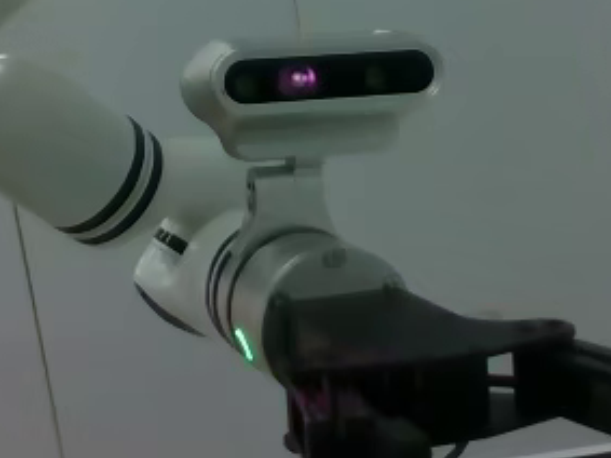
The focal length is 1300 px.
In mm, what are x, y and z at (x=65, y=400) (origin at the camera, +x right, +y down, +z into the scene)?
(-297, 212, 1644)

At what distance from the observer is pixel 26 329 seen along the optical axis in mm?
1619

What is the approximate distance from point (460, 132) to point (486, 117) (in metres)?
0.035

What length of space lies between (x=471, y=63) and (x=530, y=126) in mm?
101

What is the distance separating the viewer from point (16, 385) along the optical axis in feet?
5.366

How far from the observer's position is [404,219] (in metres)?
1.555

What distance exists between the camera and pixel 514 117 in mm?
1514

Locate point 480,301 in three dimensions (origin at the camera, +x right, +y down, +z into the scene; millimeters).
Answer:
(210, 87, 1581)

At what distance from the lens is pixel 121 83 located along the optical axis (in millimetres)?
1522

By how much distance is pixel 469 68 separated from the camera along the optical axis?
1.500 m

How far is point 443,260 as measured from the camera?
156.8 cm

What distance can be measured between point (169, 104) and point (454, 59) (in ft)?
1.106

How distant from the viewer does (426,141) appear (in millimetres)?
1526

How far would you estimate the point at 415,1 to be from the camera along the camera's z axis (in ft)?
4.861

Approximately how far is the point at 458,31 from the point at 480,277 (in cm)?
29.9

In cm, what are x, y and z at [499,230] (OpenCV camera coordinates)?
(23.1, 0.1, 155.4)
